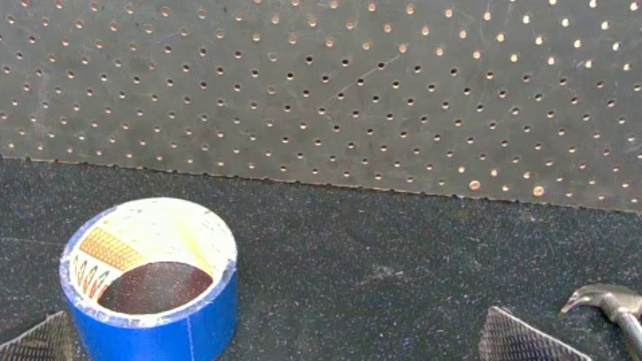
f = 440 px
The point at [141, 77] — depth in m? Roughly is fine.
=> That's 0.33 meters.
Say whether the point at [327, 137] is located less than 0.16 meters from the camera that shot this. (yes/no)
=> no
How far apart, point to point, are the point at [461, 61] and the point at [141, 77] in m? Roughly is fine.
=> Roughly 0.24 meters in a straight line.
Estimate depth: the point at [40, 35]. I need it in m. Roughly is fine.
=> About 0.31 meters.
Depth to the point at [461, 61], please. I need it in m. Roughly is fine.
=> Estimated at 0.31 meters.
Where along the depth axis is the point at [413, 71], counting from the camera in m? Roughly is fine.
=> It's roughly 0.32 meters from the lens.
